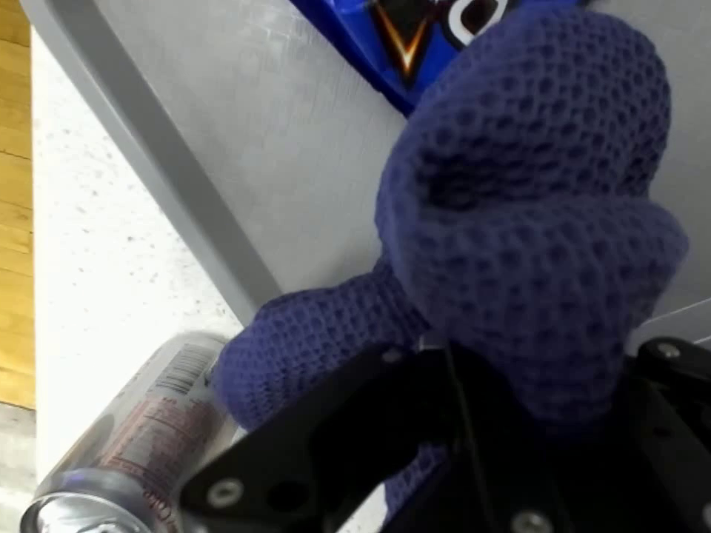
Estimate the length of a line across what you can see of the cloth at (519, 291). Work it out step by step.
Physical size ~ 6.0 cm
Edge pixels: (380, 182), (620, 370)
Size in pixels = sqrt((620 - 380)**2 + (370 - 182)**2) = 305 px
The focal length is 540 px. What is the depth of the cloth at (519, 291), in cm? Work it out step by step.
Distance = focal length * physical size / size in pixels = 540 * 6.0 / 305 = 10.6 cm
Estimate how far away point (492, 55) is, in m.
0.11
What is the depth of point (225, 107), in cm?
23.1
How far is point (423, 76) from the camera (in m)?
0.18
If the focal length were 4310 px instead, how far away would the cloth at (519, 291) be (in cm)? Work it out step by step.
Distance = focal length * physical size / size in pixels = 4310 * 6.0 / 305 = 84.8 cm
